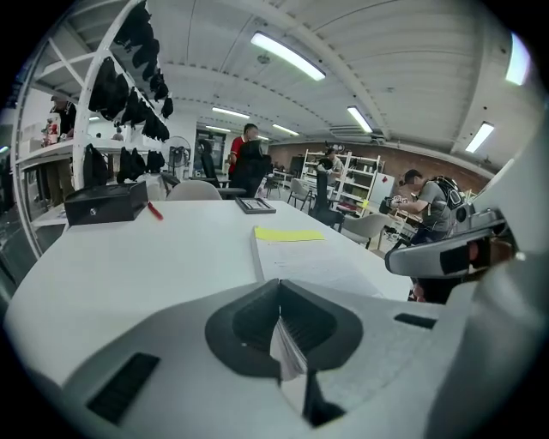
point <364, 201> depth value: 1529 millimeters.
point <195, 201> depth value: 417 millimeters.
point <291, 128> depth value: 4477 millimeters.
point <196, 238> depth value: 237 millimeters.
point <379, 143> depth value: 3002 millimeters.
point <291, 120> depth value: 3903 millimeters.
